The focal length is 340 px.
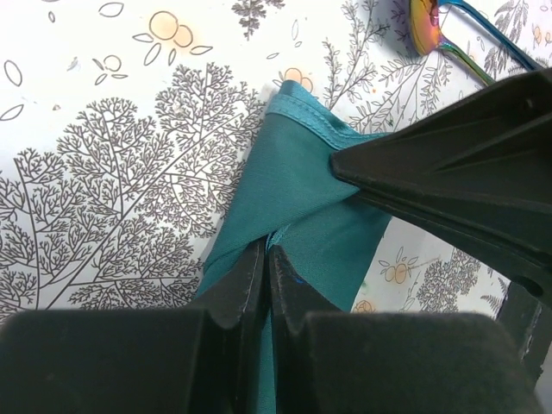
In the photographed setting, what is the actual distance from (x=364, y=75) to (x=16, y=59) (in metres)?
0.151

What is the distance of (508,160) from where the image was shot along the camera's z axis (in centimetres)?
11.7

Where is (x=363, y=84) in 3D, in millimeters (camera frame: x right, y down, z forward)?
(50, -67, 179)

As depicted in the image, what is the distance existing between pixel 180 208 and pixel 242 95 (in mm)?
55

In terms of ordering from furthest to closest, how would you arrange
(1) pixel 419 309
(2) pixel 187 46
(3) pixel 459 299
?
(3) pixel 459 299
(1) pixel 419 309
(2) pixel 187 46

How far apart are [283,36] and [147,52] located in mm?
62

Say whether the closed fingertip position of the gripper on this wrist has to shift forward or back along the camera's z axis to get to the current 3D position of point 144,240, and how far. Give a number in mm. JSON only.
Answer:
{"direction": "back", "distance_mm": 20}

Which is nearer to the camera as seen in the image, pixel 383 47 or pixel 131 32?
pixel 131 32

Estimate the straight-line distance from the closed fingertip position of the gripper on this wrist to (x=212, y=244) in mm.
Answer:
24

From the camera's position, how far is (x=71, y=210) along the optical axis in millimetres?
116

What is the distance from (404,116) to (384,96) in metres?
0.021

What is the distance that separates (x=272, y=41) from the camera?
0.149 meters

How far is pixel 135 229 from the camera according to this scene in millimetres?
128

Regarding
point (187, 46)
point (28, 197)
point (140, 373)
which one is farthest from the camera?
point (187, 46)

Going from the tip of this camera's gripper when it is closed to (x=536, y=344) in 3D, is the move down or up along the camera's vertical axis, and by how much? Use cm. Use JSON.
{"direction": "down", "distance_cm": 11.6}

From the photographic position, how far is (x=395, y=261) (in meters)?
0.208

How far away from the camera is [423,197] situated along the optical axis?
11.8cm

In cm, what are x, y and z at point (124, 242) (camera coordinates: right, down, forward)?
(-5.4, 1.2, 12.6)

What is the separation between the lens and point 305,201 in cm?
13.7

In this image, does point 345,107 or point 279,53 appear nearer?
point 279,53

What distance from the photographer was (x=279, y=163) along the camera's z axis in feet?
0.453

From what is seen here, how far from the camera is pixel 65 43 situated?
110 mm

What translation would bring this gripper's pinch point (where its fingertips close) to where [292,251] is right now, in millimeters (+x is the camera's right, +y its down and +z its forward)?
(12, 0, 2)

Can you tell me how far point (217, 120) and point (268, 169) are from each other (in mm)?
30

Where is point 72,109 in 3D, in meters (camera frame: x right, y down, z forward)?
(-0.067, -0.034, 0.113)

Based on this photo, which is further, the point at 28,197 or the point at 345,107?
the point at 345,107
